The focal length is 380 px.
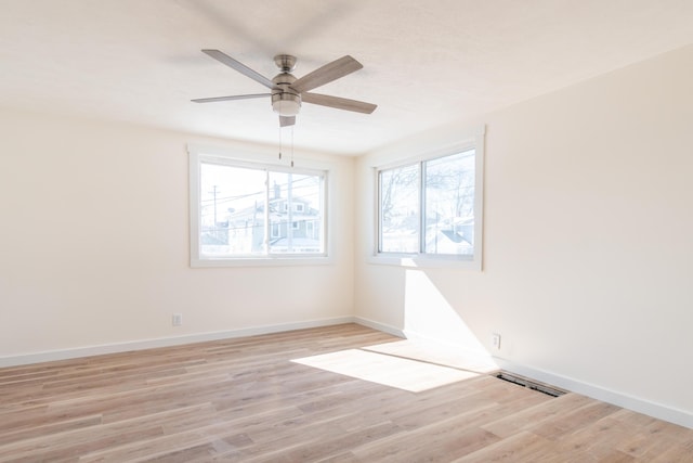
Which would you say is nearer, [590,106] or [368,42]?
[368,42]

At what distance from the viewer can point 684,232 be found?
2.34 meters

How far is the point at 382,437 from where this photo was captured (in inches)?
86.8

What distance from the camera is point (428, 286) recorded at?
13.7ft

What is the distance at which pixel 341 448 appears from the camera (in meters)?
2.09

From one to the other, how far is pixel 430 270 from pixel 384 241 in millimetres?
1036

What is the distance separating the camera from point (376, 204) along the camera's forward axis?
511cm

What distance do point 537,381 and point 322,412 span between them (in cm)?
178

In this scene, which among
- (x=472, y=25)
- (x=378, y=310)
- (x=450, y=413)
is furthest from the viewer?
(x=378, y=310)

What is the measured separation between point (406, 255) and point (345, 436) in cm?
271

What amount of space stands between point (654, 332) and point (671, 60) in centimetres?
173

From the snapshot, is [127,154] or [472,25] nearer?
[472,25]

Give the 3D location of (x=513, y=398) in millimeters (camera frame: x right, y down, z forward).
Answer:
(1204, 1201, 2740)

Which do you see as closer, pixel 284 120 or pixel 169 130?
pixel 284 120

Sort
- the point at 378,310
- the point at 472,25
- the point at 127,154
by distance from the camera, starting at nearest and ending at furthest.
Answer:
1. the point at 472,25
2. the point at 127,154
3. the point at 378,310

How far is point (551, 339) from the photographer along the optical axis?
3014 mm

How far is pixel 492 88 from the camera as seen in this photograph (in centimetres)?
295

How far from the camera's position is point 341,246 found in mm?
5336

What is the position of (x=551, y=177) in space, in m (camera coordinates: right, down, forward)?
(1.63, -0.43, 3.03)

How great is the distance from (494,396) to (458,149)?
2336mm

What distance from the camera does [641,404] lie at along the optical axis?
8.21 feet

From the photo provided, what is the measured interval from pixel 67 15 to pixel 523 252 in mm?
3468

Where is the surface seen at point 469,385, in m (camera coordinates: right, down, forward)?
(0.97, 1.21, 3.00)
